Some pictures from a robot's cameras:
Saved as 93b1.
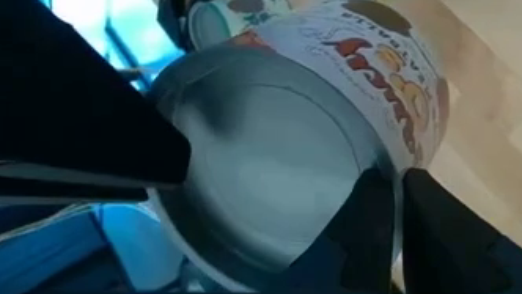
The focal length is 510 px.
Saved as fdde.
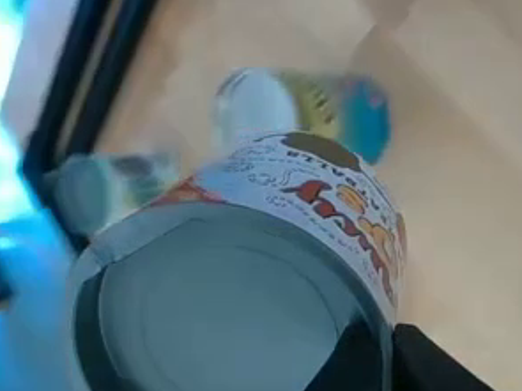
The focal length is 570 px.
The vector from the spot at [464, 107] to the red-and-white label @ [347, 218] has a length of 0.261 m.
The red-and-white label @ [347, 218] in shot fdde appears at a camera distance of 0.115 m.
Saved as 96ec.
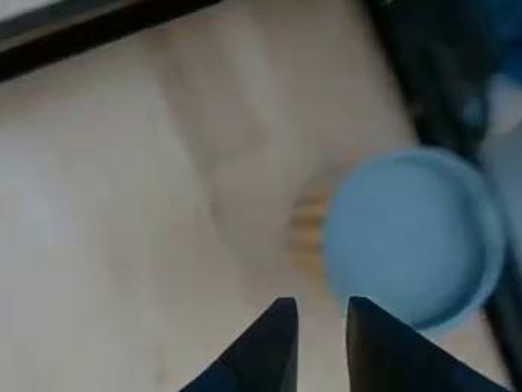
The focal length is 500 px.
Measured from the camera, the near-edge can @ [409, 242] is 0.169 m away.
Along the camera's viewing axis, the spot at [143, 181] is 0.212 m out.
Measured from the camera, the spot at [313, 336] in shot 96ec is 0.220 m away.
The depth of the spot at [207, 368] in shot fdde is 0.127 m.
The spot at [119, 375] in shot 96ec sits 0.208 m from the camera.
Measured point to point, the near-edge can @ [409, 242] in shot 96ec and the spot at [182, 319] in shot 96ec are 0.102 m apart.
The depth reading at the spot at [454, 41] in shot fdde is 0.347 m.
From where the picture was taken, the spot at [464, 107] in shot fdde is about 0.346 m away.
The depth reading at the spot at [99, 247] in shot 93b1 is 4.504 m.
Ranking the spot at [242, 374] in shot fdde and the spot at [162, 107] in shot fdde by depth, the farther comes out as the spot at [162, 107] in shot fdde.
